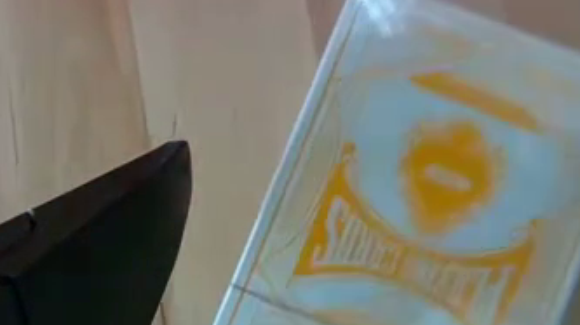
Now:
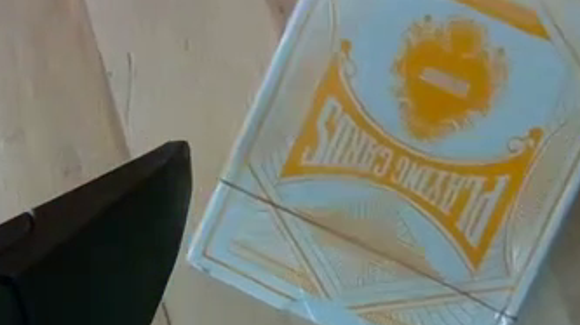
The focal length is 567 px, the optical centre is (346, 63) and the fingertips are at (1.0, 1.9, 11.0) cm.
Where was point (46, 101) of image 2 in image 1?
[79, 155]
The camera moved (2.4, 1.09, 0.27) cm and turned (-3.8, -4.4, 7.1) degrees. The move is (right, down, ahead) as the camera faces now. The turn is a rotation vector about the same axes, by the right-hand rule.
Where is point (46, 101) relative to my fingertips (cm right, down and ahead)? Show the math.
Same point in image 1: (79, 155)
Lens distortion: small
Without the rotation = (79, 155) rotated by (3.8, 4.4, -7.1) degrees = (143, 143)
Disparity in x = 143 − 46 = 97 px
Pixels from centre = 143 − 346 = -203 px
Depth = (focal length × move right − pixels from centre × move ahead) / disparity = (567 × 2.4 − (-203) × 0.27) / 97 = (1360.8 − (-54.81)) / 97 = 1415.61 / 97 = 14.6 cm
Right of the camera = (x − centre x) × depth / focal length = (46 − 346) × 14.6 / 567 = -7.7 cm
Down from the camera = (y − centre y) × depth / focal length = (101 − 63) × 14.6 / 567 = 1.0 cm
From the fingertips = (right, down, depth) − fingertips = (-7.7, 1.0, 14.6) − (1.0, 1.9, 11.0) = (-8.7, -0.9, 3.6) cm
Between the fingers? no
